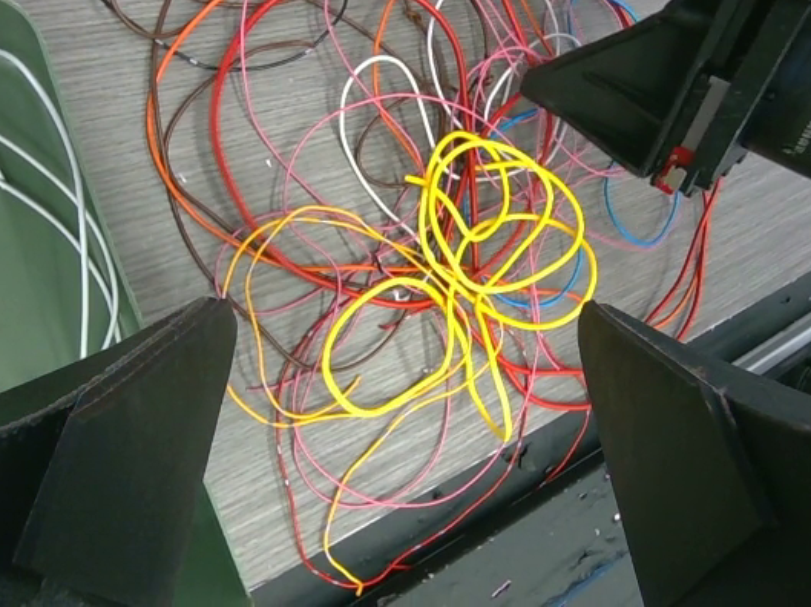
Give me the side offset to the green tray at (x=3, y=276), measured from the fingertips.
left: 13.8 centimeters
Going 8 centimeters along the direction the fingers point: short of the green tray still? Write 1 for yes and 0 for no.
0
